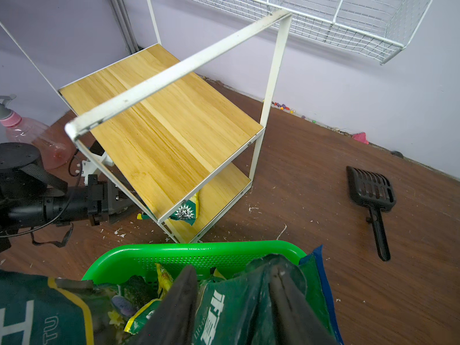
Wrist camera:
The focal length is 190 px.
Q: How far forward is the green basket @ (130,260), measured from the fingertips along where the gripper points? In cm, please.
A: 16.6
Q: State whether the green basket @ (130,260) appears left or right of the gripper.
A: left
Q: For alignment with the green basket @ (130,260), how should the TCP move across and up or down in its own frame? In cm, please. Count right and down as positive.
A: [-17.6, 19.2]
